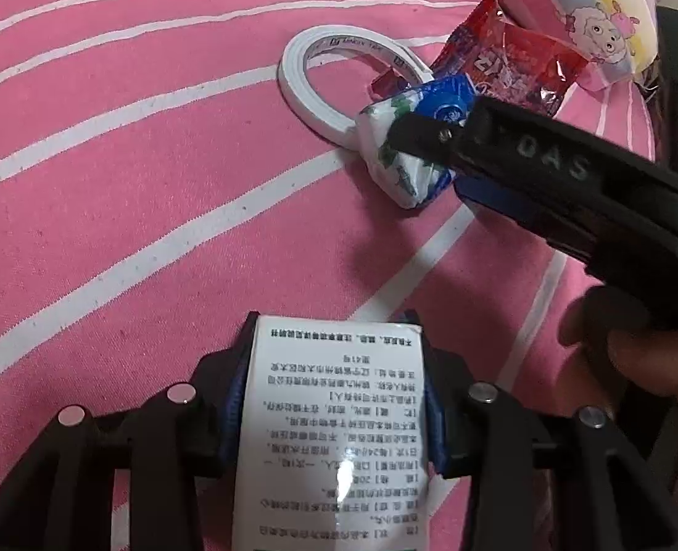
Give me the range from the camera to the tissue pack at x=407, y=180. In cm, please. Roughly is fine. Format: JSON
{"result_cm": 17}
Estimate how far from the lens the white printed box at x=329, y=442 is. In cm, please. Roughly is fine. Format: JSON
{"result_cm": 8}
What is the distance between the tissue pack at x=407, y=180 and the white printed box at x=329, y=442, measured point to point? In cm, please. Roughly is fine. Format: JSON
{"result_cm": 13}
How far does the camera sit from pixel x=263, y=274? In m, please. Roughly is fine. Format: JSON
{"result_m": 0.14}
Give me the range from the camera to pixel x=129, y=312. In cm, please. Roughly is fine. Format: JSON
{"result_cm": 11}
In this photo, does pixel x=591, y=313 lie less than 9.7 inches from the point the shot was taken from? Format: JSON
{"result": true}
